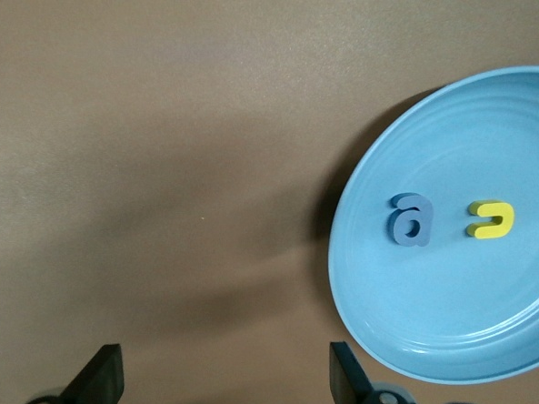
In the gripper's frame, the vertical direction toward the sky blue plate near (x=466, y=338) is down.
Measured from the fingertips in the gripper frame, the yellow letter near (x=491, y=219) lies 0.164 metres right, 0.053 metres up and 0.062 metres forward.
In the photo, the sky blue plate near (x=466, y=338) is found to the right of the gripper.
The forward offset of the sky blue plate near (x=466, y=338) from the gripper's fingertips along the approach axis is 0.074 metres.
